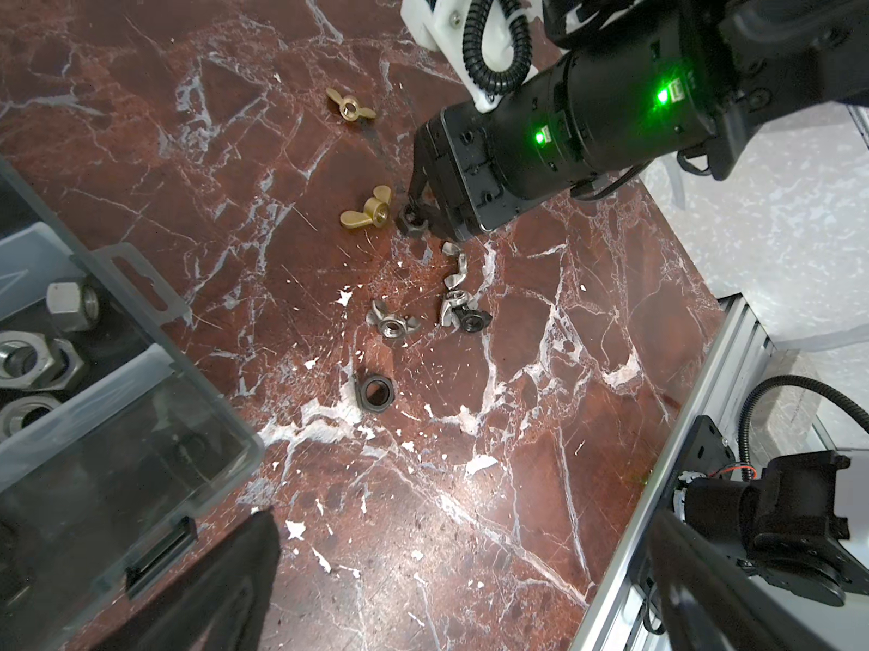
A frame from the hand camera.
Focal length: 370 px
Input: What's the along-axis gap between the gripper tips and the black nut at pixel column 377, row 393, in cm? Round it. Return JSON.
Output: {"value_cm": 15}
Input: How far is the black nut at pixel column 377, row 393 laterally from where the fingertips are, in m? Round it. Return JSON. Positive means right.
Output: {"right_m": -0.06}
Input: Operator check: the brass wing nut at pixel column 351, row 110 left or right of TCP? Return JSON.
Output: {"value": "left"}
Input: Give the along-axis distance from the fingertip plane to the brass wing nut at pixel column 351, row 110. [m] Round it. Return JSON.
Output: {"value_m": 0.28}
